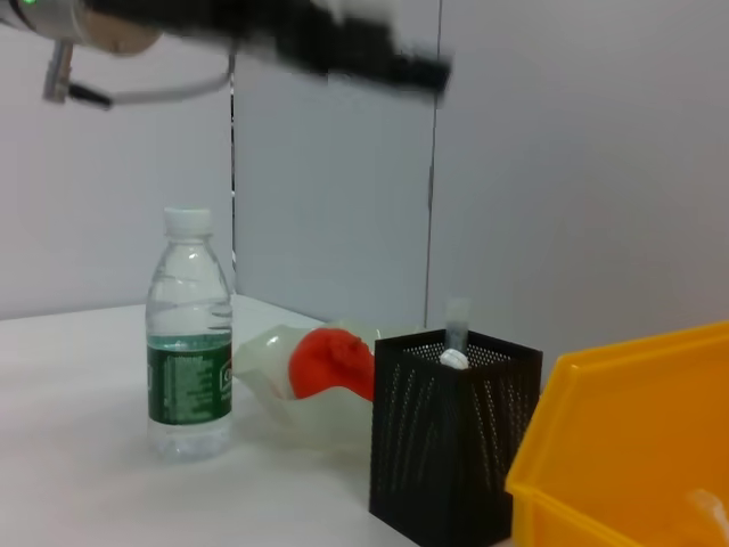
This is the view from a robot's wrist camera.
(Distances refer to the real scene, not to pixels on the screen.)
how far apart the spot at (373, 340) and the spot at (98, 241)
Answer: 472 millimeters
Please report the distance between the lens and the spot at (182, 362).
Answer: 476 millimeters
Identify whichever of the spot at (373, 340) and the spot at (98, 241) lies farther from the camera.
Answer: the spot at (98, 241)
Please verify whether the lens is less than 2000 millimeters from the spot at (501, 129). True or false?
Answer: true
From where the camera sits, does the spot at (261, 455) lie nearer than the spot at (583, 286)? True or false?
Answer: true
Quick check: how far is the spot at (182, 362) from the spot at (261, 455)?
Answer: 93 millimeters
